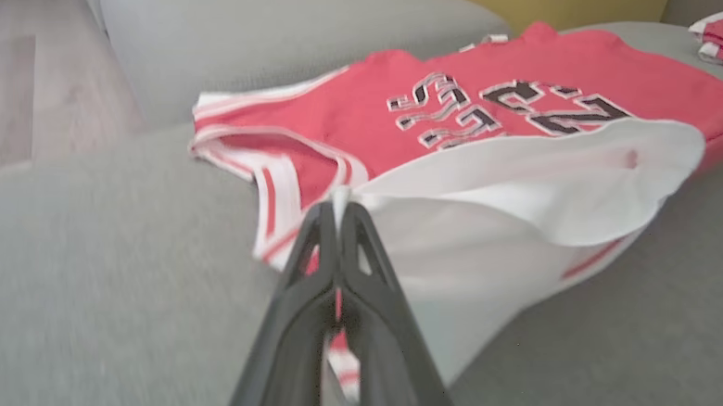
(1) Depth reading at the point at x=242, y=118 (mm)? Leave out the unit.
Solution: 336
(2) For this image, determine the depth of the point at x=401, y=16. (in mm) Leave out the unit.
Solution: 670
(3) Tell me the distance from the camera to the point at x=252, y=40. (in mm) Leave out the unit.
Solution: 585
(4) Estimate the camera's range to the point at x=44, y=3. (in mm) Leave out the unit.
Solution: 2225
(5) Tell me the distance from the viewpoint to the point at x=237, y=186. (in mm) Leave out the unit.
Solution: 266
(6) Give the depth of the point at x=261, y=174 relative to the camera. (in mm) Leave out the unit.
Solution: 260
(7) What distance separates the point at x=8, y=66 from the camera (mm)? Leave out the unit.
Solution: 1464
